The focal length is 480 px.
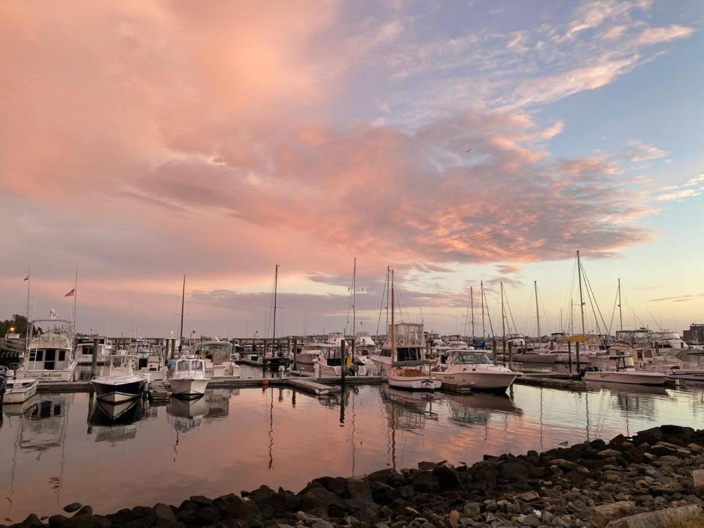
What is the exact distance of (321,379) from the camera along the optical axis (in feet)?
128

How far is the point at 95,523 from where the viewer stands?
9.45 meters

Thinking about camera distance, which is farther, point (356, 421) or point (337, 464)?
point (356, 421)

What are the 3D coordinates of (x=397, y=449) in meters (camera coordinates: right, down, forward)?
(1.72, 7.07, 18.20)

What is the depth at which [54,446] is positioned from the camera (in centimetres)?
1814

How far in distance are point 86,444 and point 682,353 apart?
215 feet

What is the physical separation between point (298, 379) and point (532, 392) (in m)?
18.2

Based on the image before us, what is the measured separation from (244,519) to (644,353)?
54.0 meters

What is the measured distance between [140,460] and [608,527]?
14.6 meters

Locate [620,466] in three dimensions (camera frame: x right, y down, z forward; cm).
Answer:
(785, 592, 1393)

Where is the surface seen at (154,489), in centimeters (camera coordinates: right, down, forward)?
(-553, 631, 1334)

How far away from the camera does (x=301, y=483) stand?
554 inches

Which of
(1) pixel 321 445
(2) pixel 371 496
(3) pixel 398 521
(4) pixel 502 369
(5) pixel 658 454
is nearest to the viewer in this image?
(3) pixel 398 521

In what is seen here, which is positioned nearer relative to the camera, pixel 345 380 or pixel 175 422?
pixel 175 422

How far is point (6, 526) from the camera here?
9680 mm

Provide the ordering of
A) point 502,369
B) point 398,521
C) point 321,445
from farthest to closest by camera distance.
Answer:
point 502,369
point 321,445
point 398,521

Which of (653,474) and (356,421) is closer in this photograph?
(653,474)

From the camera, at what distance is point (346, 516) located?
10.3m

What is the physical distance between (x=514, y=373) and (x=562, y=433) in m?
13.6

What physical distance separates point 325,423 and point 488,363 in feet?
55.8

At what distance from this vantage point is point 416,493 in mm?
11992

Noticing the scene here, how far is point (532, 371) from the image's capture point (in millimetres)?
49750

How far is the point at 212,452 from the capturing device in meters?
17.6
